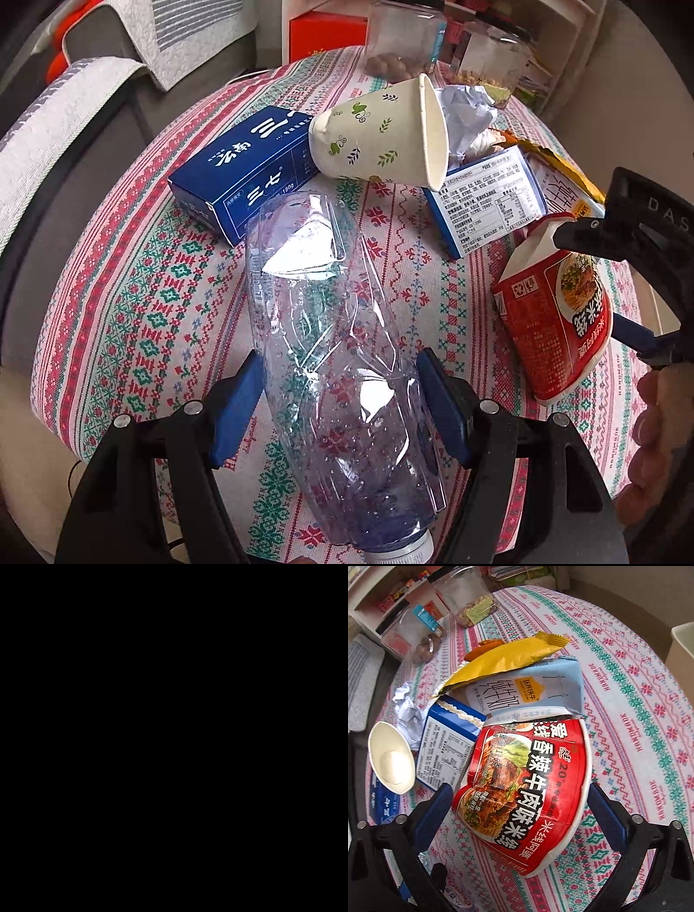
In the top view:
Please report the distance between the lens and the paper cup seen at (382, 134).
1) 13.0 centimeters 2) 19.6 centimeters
1
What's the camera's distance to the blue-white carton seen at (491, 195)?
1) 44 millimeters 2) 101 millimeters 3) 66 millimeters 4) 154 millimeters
4
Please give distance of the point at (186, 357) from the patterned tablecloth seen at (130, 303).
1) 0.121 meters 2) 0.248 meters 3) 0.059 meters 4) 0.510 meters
3
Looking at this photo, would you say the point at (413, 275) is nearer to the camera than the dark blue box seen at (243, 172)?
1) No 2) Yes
1
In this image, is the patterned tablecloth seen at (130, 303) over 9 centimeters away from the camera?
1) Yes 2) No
1
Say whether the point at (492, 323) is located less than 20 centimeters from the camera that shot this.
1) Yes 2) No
1
